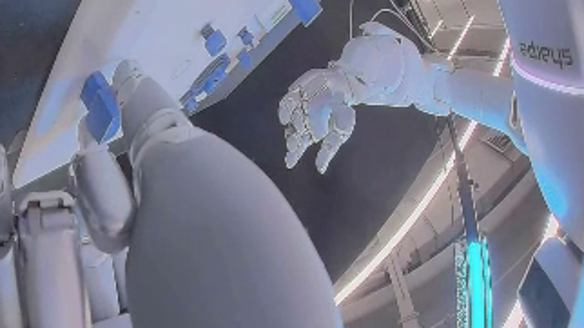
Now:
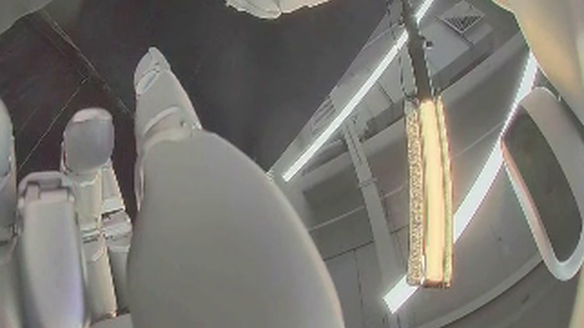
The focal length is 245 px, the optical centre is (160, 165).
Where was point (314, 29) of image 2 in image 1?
[369, 169]
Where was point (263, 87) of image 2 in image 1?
[319, 223]
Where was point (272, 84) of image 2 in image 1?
[328, 220]
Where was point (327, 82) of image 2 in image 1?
[378, 219]
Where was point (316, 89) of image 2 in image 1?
[367, 226]
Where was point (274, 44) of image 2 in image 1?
[333, 182]
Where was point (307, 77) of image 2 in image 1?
[360, 214]
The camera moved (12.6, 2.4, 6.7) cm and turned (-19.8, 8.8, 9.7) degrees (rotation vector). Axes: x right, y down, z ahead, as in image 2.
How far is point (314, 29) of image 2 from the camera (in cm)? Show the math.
Same point in image 1: (369, 169)
Lens distortion: too large to triangulate
Depth ≈ 105.9 cm
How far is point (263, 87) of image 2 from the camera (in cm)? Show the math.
Same point in image 1: (319, 223)
Lens distortion: too large to triangulate
Depth ≈ 118.8 cm
